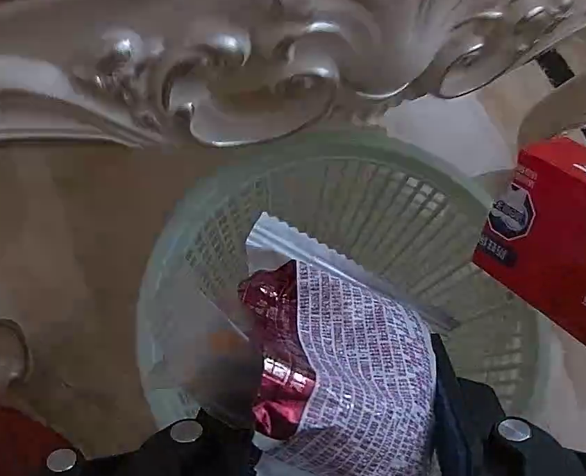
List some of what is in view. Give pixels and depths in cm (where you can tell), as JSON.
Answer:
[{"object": "carved cream table apron", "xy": [246, 78], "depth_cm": 16.3}, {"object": "pale green mesh wastebasket", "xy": [350, 196]}]

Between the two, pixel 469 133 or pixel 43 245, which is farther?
pixel 469 133

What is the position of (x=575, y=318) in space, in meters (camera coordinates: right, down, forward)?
(0.084, 0.024, 0.106)

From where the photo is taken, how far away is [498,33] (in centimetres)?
18.5

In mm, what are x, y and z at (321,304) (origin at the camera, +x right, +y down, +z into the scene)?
(6, 14, 92)

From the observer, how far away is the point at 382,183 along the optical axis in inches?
11.39

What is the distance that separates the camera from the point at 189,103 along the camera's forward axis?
165mm

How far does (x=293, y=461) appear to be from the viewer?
0.240ft

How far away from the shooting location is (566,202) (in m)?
0.10

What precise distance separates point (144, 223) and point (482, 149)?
468mm

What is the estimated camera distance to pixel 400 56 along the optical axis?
0.17 metres

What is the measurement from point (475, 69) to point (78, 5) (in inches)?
7.79

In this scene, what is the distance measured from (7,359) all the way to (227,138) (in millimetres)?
333

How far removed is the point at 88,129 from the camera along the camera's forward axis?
157mm

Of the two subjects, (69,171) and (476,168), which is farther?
(476,168)

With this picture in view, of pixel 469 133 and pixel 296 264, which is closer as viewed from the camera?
pixel 296 264

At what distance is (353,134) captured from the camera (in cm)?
26.4

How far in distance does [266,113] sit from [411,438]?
0.15 meters
